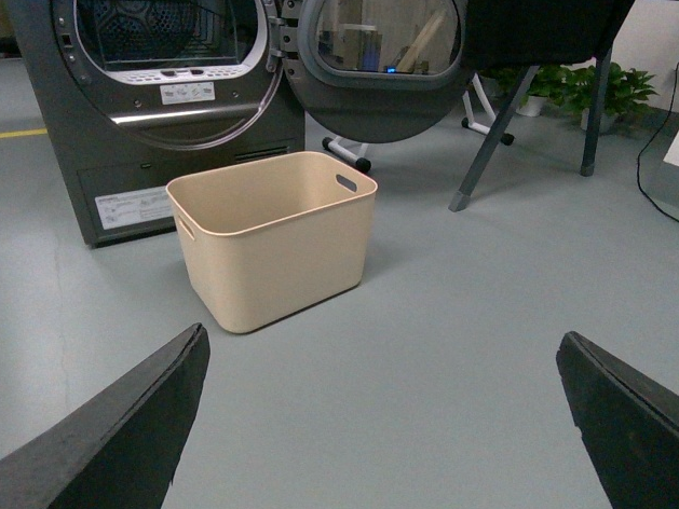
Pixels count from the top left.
Check which of point (x=161, y=383) and point (x=84, y=76) is farther from the camera. Return JSON. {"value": "point (x=84, y=76)"}
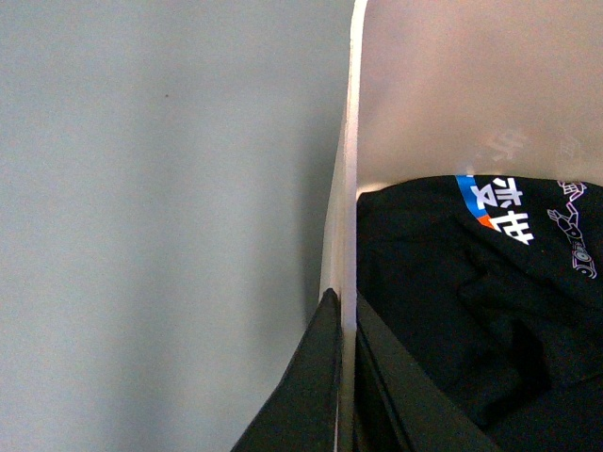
Check which of point (x=338, y=391) and point (x=243, y=366) is farther from the camera. Return JSON. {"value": "point (x=243, y=366)"}
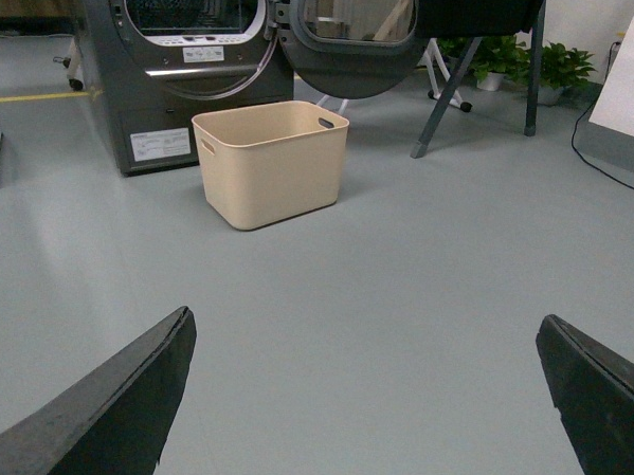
Check which of point (x=557, y=335) and point (x=134, y=154) is farther from the camera. Return JSON. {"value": "point (x=134, y=154)"}
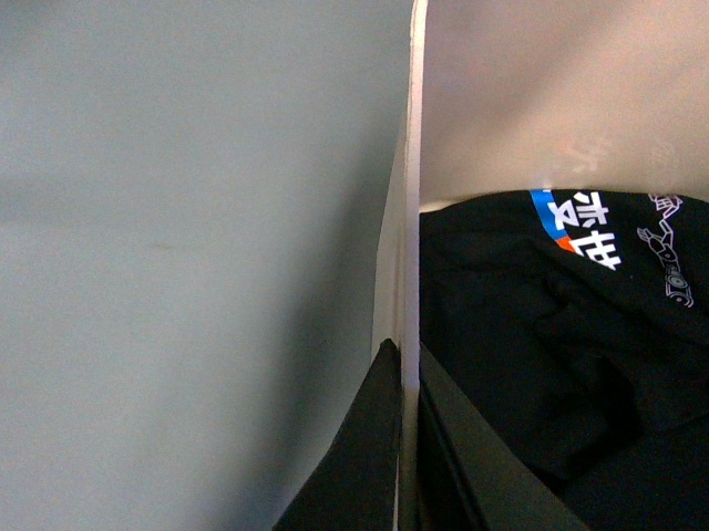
Check which of point (x=575, y=293) and point (x=287, y=177) is farther from the camera. Return JSON. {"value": "point (x=287, y=177)"}
